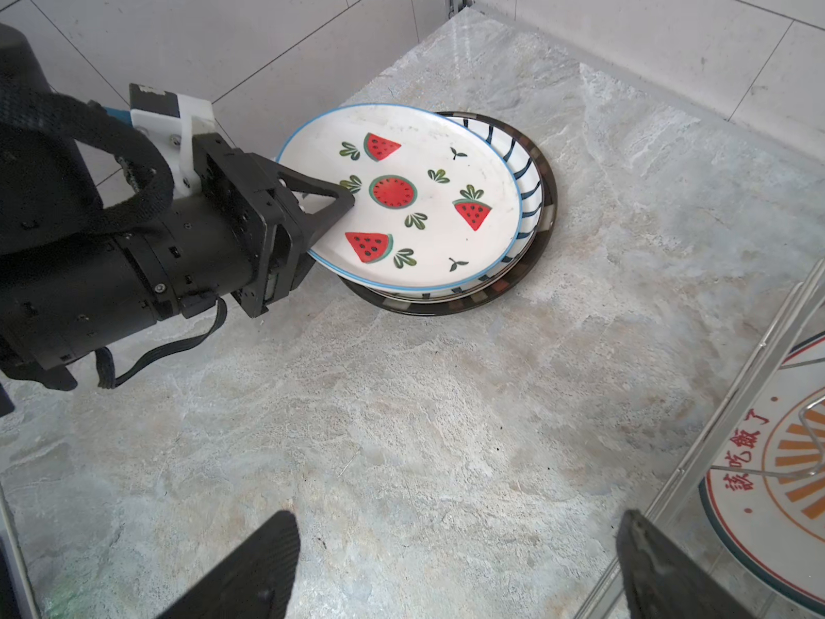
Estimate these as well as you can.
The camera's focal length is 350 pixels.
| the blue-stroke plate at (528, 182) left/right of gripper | Right |
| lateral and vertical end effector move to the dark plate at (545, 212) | Right 9.1 cm and up 3.8 cm |
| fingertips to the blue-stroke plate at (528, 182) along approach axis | 27.9 cm |
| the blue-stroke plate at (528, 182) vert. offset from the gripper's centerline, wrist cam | Up 6.0 cm |
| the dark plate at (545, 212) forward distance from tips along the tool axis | 26.1 cm |
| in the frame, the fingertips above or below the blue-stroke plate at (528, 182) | Below |
